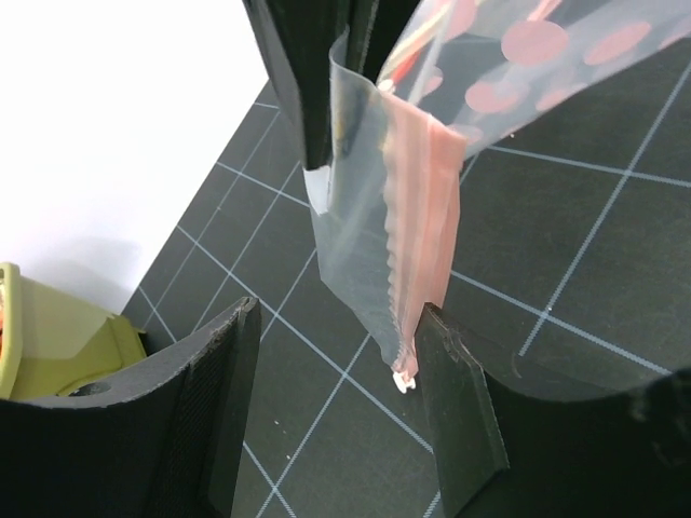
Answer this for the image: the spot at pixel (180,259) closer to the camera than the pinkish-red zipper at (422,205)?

no

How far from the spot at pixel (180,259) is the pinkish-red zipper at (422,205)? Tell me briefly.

distance from the pinkish-red zipper at (422,205) to the spot at pixel (180,259) is roughly 53.2 cm

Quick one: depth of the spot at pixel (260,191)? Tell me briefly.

The depth of the spot at pixel (260,191) is 51.4 cm.

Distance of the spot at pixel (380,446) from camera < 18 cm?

no

